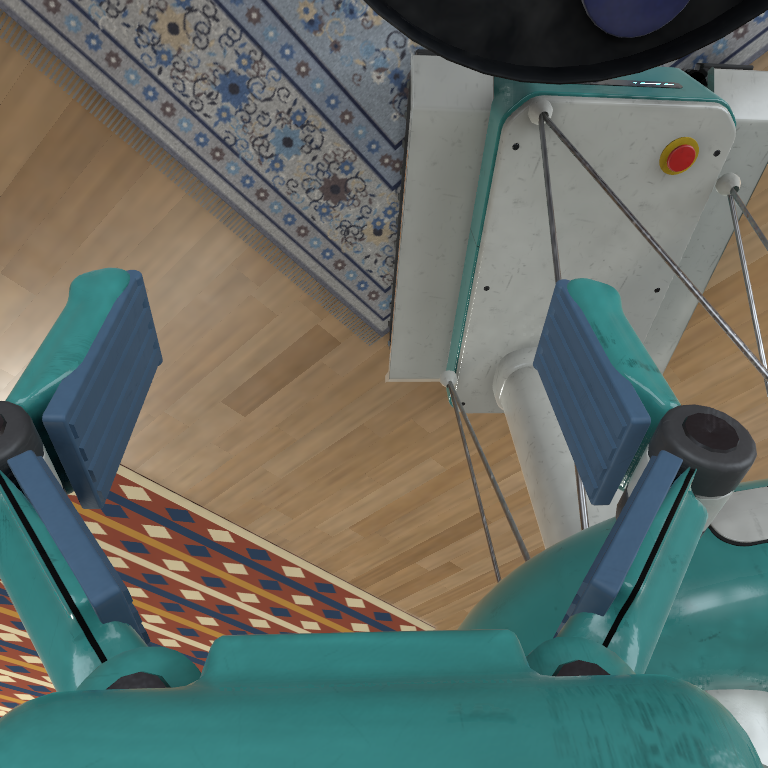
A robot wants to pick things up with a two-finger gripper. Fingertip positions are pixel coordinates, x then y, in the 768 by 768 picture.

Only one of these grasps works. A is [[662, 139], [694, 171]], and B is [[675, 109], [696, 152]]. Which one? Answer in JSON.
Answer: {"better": "A", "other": "slips"}

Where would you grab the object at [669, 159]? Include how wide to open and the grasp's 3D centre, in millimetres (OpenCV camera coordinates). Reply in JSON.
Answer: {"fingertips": [[660, 173], [698, 137]], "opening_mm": 56, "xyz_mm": [366, -283, 751]}

